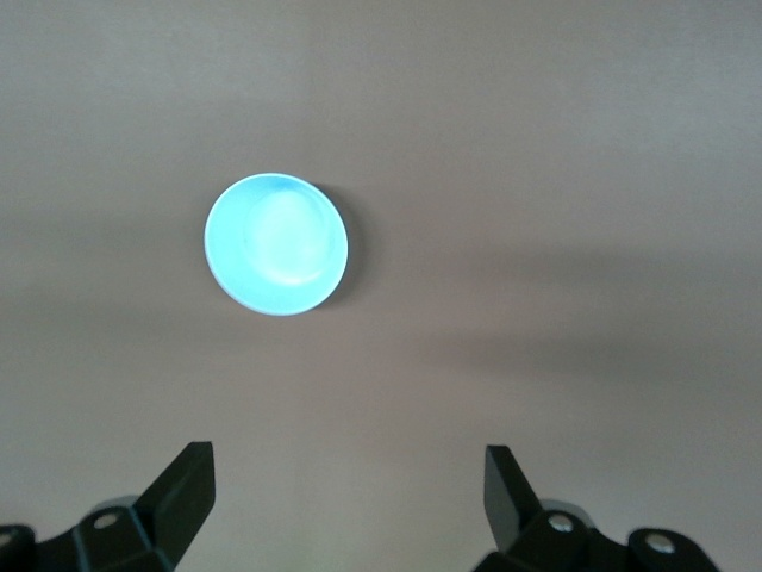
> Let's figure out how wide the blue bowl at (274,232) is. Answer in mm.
119 mm.
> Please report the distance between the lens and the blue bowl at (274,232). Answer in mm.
418 mm.
